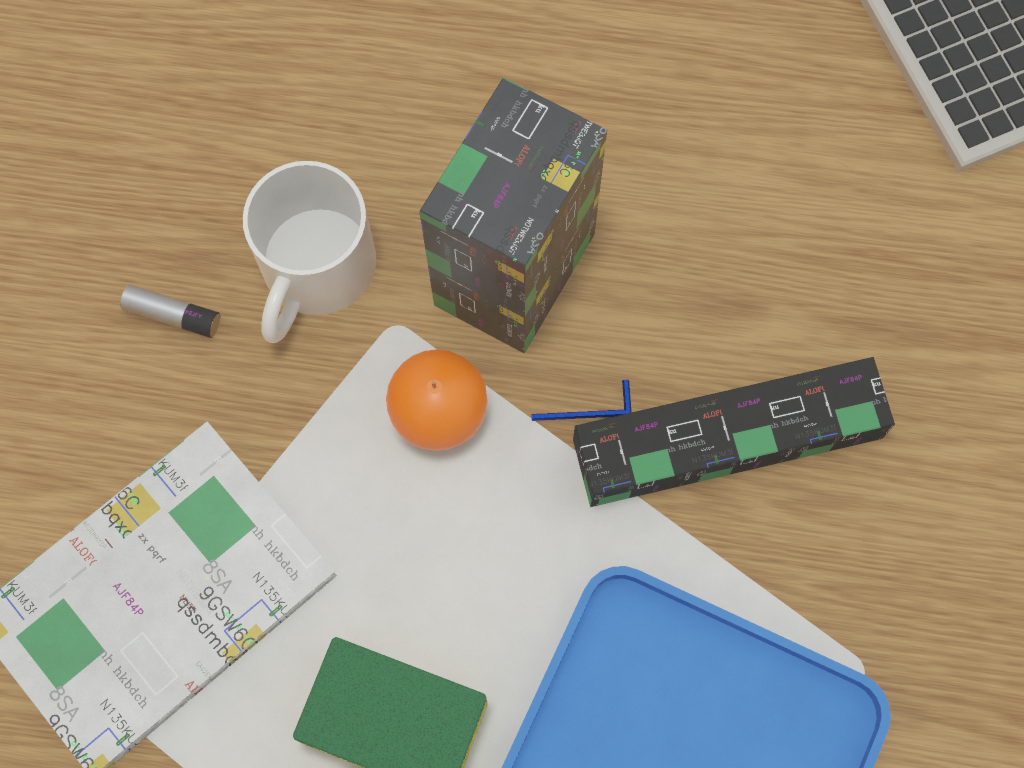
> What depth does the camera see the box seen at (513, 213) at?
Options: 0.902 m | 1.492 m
0.902 m
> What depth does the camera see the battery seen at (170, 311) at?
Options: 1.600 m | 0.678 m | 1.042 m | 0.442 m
1.042 m
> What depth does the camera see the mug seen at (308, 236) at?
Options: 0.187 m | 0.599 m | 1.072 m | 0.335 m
1.072 m
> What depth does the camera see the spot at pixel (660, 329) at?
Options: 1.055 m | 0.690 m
1.055 m
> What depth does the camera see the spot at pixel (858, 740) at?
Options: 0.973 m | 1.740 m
0.973 m
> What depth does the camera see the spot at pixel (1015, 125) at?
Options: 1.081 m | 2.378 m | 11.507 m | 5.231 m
1.081 m
